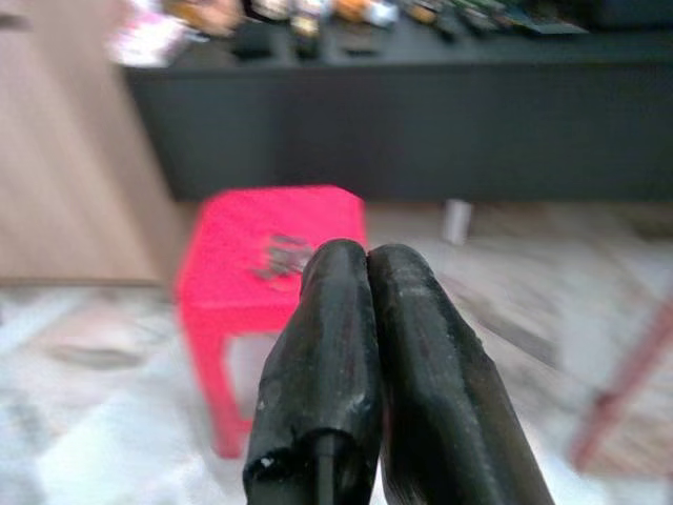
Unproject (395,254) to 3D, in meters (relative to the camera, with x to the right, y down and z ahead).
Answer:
(0.012, 0.002, 0.087)

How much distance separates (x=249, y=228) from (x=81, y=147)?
0.412 metres

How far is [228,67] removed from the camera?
860 millimetres

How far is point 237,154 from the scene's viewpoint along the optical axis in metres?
0.988

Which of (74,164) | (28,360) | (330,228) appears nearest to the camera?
(330,228)

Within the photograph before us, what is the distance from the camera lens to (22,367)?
1.005 metres

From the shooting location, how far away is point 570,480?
0.783 m

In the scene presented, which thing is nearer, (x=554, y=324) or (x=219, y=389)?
(x=219, y=389)

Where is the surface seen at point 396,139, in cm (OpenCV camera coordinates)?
(13.5, -22.8, 93.6)

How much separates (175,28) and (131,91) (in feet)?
0.535

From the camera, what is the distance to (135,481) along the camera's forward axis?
820 mm

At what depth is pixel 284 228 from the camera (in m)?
0.670

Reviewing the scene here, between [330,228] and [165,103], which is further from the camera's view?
[165,103]

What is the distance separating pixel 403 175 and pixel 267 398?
96.8cm

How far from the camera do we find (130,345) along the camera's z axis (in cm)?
103.5

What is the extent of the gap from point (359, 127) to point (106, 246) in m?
0.643

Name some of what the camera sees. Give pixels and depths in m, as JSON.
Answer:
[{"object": "keys", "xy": [279, 256], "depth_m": 0.612}, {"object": "stool", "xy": [227, 268], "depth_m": 0.612}]

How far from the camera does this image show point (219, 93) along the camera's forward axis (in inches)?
35.05
